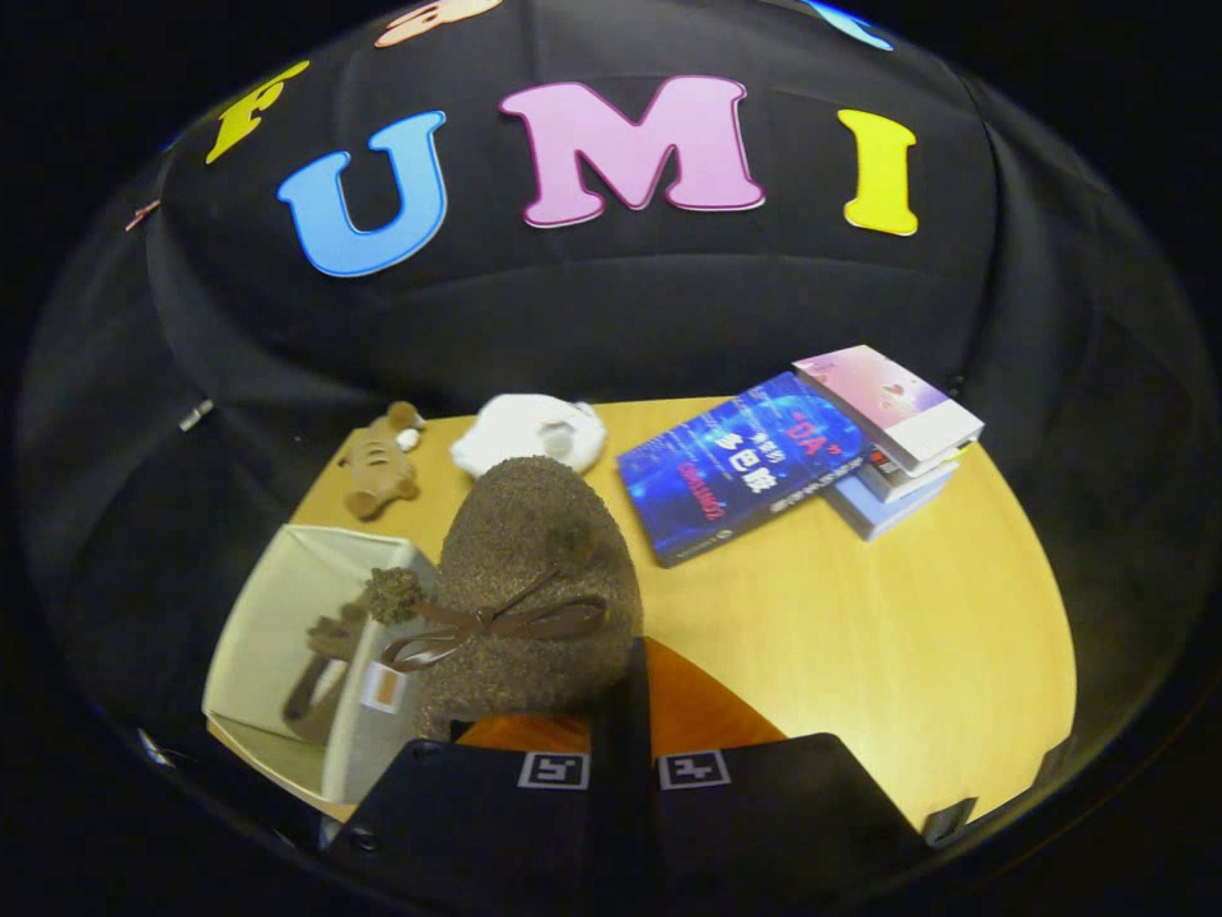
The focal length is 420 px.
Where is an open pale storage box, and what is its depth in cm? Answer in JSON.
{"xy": [290, 637], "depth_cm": 29.9}
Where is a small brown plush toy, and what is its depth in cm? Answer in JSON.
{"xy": [379, 465], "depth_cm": 55.6}
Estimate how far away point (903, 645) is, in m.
0.308
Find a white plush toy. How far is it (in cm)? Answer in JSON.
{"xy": [528, 433], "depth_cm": 47.3}
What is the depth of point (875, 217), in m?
0.462
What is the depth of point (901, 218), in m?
0.452
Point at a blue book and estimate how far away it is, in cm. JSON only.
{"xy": [736, 465], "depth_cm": 44.1}
